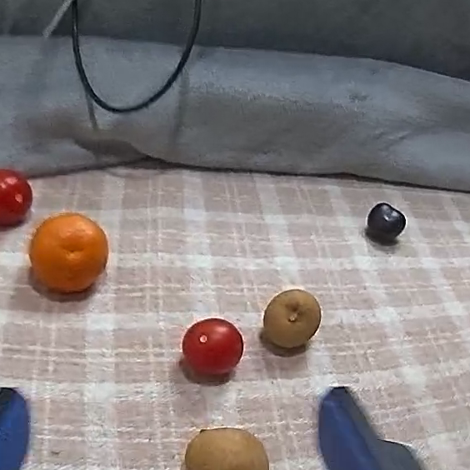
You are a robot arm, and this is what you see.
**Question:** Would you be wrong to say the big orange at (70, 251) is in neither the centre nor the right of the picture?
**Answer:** no

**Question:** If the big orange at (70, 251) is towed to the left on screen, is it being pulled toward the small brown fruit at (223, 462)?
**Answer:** no

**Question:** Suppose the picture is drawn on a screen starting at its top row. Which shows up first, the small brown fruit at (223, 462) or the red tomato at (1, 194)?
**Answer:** the red tomato

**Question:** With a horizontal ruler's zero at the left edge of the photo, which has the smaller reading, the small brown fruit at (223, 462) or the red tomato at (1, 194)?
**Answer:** the red tomato

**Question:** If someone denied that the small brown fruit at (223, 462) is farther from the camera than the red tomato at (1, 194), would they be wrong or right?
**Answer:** right

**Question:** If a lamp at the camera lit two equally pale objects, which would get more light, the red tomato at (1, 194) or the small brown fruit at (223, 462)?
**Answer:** the small brown fruit

